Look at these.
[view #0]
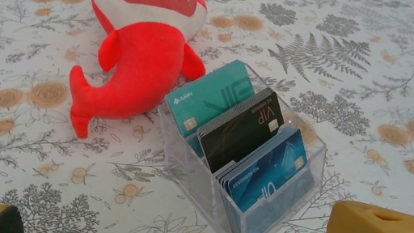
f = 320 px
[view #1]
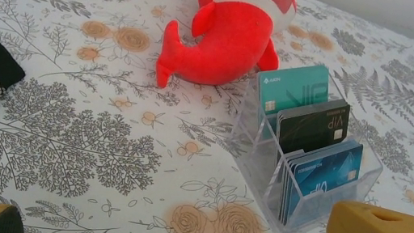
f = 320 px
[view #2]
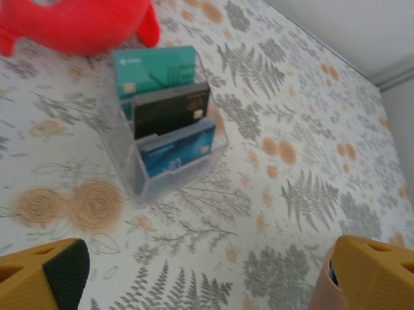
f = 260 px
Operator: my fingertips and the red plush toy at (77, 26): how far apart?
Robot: 8.7 inches
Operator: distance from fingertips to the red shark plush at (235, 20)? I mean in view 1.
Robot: 10.6 inches
